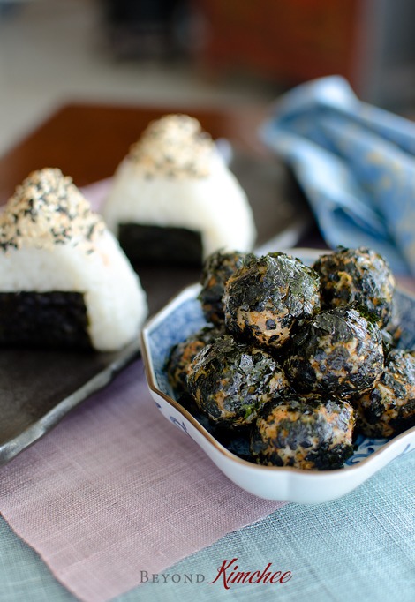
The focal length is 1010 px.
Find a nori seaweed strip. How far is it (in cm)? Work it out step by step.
Location: (161, 244)
Opposite edges: (118, 238), (202, 251)
Apparent size = sqrt((202 - 118)^2 + (251 - 238)^2) = 85 px
Real size: about 4.3 cm
Distance from the camera = focal length * real size / apparent size = 1010 * 4.3 / 85 = 51.1 cm
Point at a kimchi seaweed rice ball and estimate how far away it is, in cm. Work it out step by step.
Location: (304, 432)
Opposite edges: (251, 437), (352, 430)
Apparent size = sqrt((352 - 251)^2 + (437 - 430)^2) = 101 px
Real size: about 3.6 cm
Distance from the camera = focal length * real size / apparent size = 1010 * 3.6 / 101 = 36.0 cm
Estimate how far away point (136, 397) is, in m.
0.429
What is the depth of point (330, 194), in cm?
52.1
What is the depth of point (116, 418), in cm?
41.8
